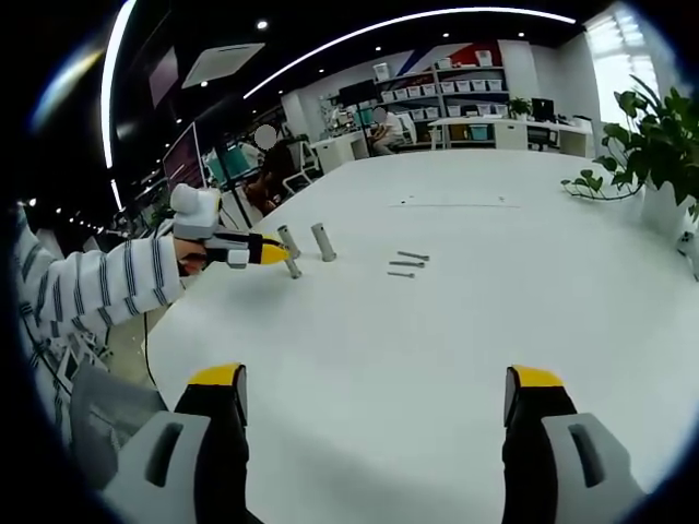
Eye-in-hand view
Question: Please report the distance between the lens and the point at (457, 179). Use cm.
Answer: 55.6 centimeters.

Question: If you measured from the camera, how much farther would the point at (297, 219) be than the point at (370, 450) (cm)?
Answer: 45.6 centimeters.

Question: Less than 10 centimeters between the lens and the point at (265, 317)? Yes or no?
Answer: No.

